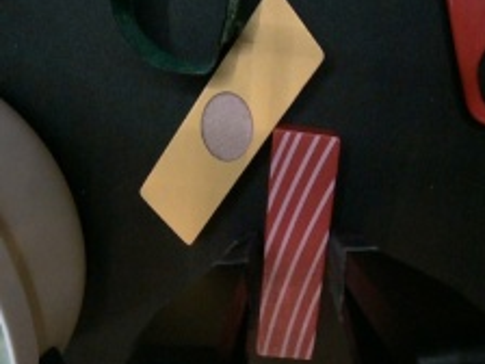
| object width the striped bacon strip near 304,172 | 0.024 metres |
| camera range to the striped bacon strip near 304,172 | 0.126 metres |
